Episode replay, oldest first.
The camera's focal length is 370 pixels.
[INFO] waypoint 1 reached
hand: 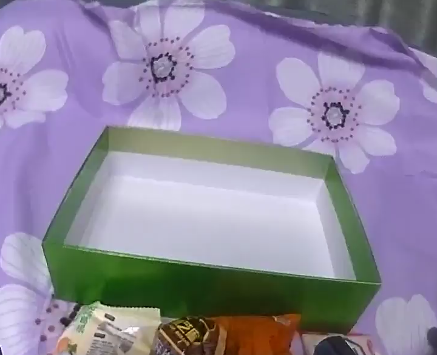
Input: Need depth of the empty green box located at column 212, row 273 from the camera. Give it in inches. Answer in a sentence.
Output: The empty green box located at column 212, row 273 lies at roughly 10.4 in from the camera.
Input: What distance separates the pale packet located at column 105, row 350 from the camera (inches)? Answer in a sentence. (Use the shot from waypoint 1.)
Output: The camera's distance to the pale packet located at column 105, row 350 comes out to 9.1 in.
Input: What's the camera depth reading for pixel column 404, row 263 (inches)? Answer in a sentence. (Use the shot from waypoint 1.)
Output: Along the camera's viewing axis, pixel column 404, row 263 is 15.7 in out.
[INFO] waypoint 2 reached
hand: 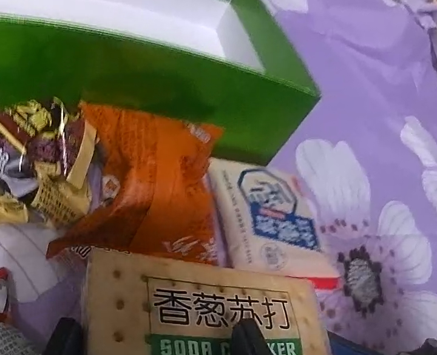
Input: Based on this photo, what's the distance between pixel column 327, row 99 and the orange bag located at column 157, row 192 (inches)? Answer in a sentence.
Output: The orange bag located at column 157, row 192 lies at a distance from pixel column 327, row 99 of about 11.5 in.
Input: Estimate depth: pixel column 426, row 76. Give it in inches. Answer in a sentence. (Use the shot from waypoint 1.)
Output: Along the camera's viewing axis, pixel column 426, row 76 is 23.7 in out.
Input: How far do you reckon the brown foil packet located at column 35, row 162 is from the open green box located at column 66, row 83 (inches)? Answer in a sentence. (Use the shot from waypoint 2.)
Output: The real-world distance between the brown foil packet located at column 35, row 162 and the open green box located at column 66, row 83 is approximately 2.4 in.
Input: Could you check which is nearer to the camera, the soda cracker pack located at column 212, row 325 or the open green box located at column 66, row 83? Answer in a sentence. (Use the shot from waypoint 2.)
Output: Comparing the soda cracker pack located at column 212, row 325 and the open green box located at column 66, row 83, the smaller distance from the camera belongs to the soda cracker pack.
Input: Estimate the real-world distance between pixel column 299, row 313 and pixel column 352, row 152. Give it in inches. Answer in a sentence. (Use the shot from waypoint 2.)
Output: The vector from pixel column 299, row 313 to pixel column 352, row 152 has a length of 9.0 in.
